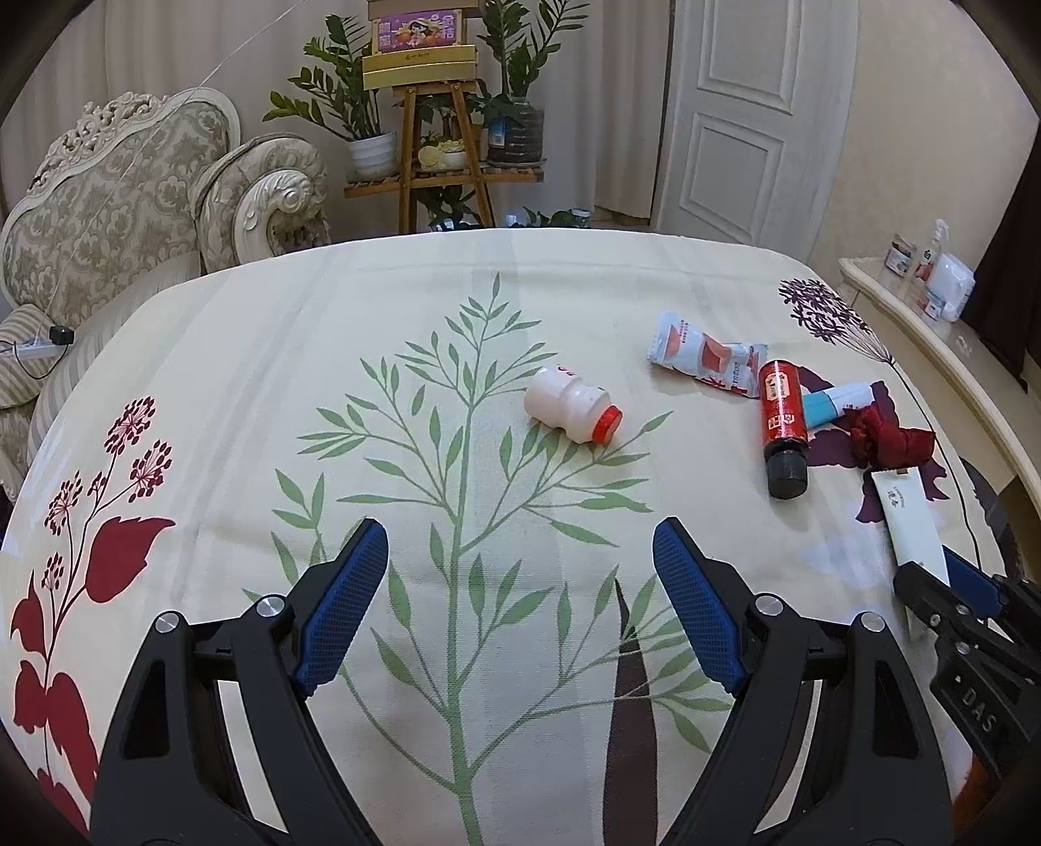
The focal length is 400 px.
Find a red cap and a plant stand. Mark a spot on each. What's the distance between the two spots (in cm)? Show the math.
Red cap: pixel (609, 421), depth ≈ 16.1 cm
Plant stand: pixel (475, 174), depth ≈ 95.5 cm
Gap across the image ≈ 69.6 cm
Depth gap = 95.5 − 16.1 = 79.4 cm
Straight-line distance = √(gap across the image² + depth gap²) = √(69.6² + 79.4²) = 105.6 cm
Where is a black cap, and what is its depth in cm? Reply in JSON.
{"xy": [786, 468], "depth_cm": 14.7}
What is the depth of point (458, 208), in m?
1.07
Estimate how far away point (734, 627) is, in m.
0.07
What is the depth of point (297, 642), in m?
0.06
